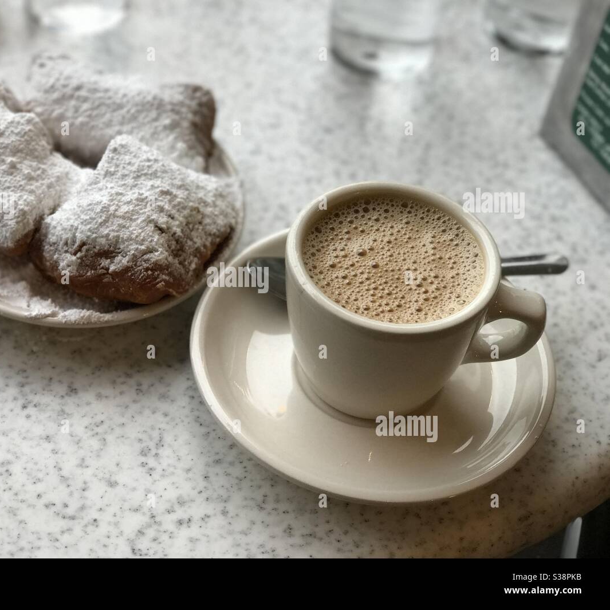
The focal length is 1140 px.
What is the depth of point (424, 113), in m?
0.671
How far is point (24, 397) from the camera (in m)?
0.503
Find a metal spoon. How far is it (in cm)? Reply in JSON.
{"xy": [506, 267], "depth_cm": 52.4}
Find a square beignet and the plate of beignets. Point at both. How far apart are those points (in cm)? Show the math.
Square beignet: pixel (136, 226), depth ≈ 50.1 cm
Plate of beignets: pixel (71, 196), depth ≈ 52.0 cm
Gap in the image plane ≈ 3.5 cm
Depth gap = 52.0 - 50.1 = 1.9 cm
Total distance = √(gap in the image plane² + depth gap²) = √(3.5² + 1.9²) = 4.0 cm
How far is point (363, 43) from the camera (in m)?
0.685
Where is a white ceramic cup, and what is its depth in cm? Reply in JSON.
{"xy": [396, 347], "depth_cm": 43.9}
